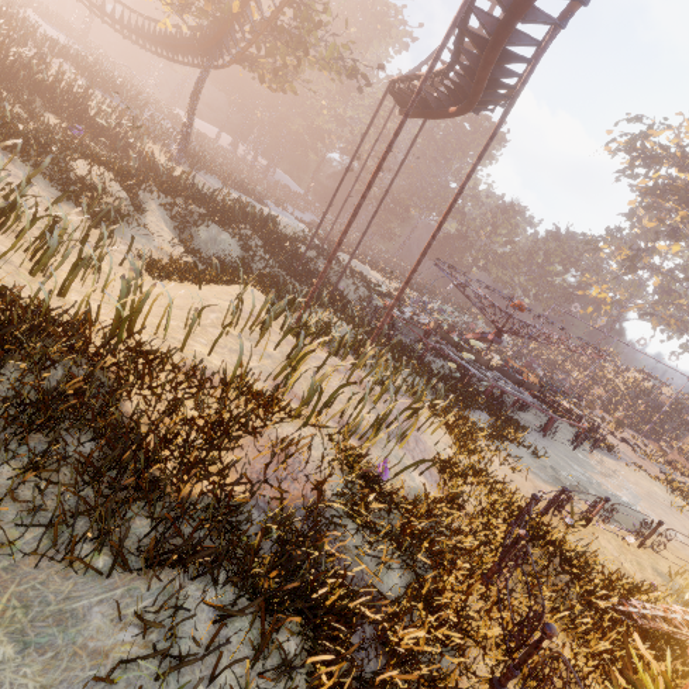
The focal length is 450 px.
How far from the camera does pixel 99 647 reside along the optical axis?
116 inches

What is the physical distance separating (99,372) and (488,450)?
9834 mm

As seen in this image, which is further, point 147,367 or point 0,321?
point 147,367

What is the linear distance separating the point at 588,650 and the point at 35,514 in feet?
25.1

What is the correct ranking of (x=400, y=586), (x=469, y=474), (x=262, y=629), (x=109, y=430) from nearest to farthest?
(x=262, y=629) → (x=109, y=430) → (x=400, y=586) → (x=469, y=474)

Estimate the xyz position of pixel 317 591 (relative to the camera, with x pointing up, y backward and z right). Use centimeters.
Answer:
(-256, -457, -28)

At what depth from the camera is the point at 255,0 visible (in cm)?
2278

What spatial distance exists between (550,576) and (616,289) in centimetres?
6983

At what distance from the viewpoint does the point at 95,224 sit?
11518 mm

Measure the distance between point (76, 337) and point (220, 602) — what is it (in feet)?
12.0

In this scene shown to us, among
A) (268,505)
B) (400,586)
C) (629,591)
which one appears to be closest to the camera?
(268,505)

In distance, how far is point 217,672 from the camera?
3234mm

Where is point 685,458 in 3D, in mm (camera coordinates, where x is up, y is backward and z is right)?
(-9868, -38970, 29188)

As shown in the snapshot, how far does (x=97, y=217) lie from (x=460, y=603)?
38.5 ft

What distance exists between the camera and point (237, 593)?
3.91 m

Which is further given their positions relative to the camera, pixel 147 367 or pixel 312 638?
pixel 147 367

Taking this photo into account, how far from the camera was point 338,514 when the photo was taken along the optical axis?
591 centimetres

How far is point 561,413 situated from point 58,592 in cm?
2476

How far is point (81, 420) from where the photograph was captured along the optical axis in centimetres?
471

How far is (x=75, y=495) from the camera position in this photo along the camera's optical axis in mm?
3846

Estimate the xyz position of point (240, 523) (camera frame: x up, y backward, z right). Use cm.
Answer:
(-177, -435, -103)

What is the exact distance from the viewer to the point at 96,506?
3.89m
